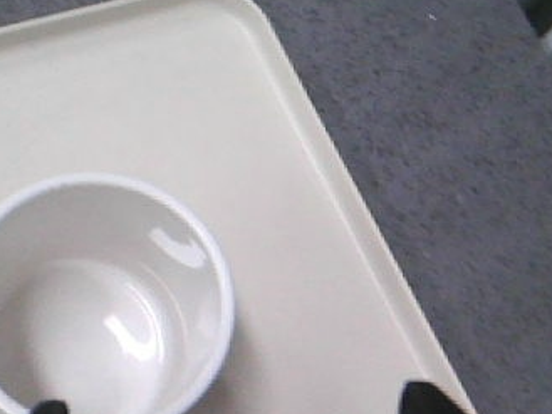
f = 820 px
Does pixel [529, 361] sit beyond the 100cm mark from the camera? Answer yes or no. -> No
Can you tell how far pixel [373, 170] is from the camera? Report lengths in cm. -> 43.7
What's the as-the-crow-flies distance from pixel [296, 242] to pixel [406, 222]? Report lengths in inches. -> 2.5
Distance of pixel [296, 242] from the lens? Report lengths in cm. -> 40.5
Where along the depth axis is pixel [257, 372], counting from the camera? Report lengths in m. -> 0.373
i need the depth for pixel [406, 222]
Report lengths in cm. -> 43.2
